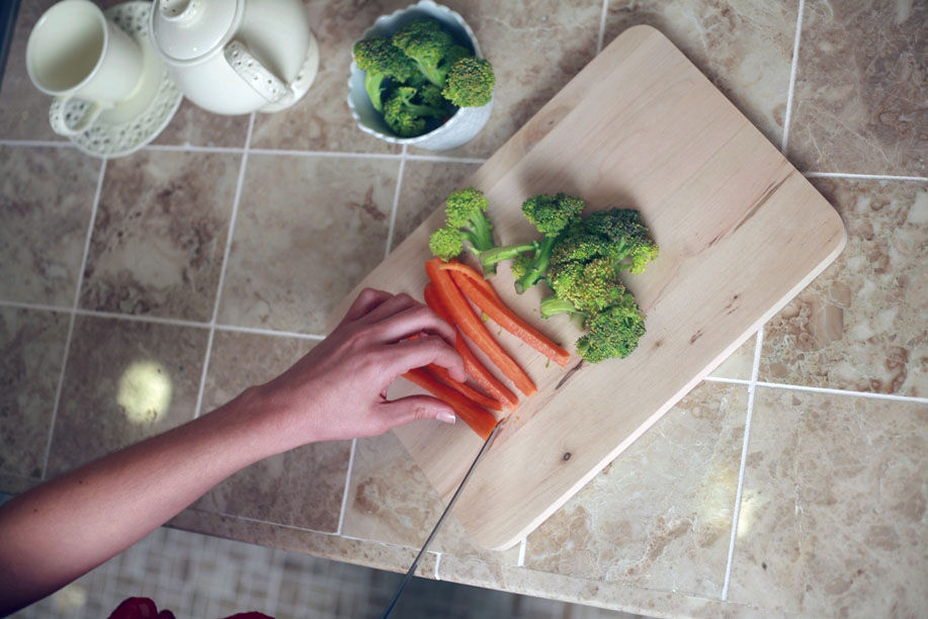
Query: What's the biggest dimension of the sliced carrot stick near (476,327) (cm)? Number only.
Result: 11.8
Query: How far should the jaws open to grab the sliced carrot stick near (476,327) (cm)? Number only.
Result: 1.4
